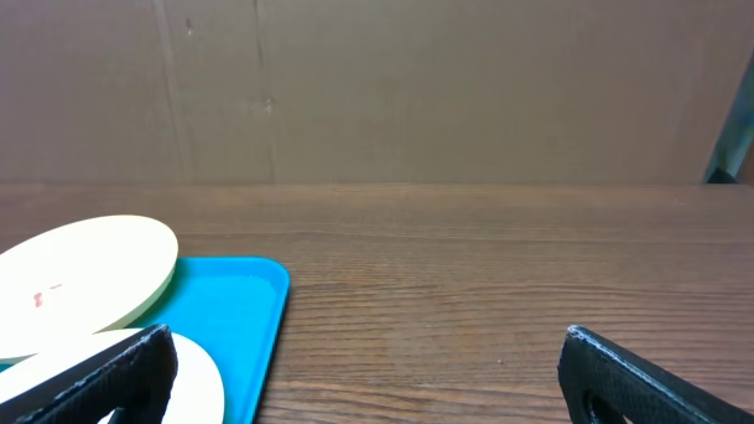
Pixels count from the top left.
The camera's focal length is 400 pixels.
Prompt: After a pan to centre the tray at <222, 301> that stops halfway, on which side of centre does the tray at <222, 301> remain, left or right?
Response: Left.

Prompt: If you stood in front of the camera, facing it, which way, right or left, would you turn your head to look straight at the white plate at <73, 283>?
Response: Right.

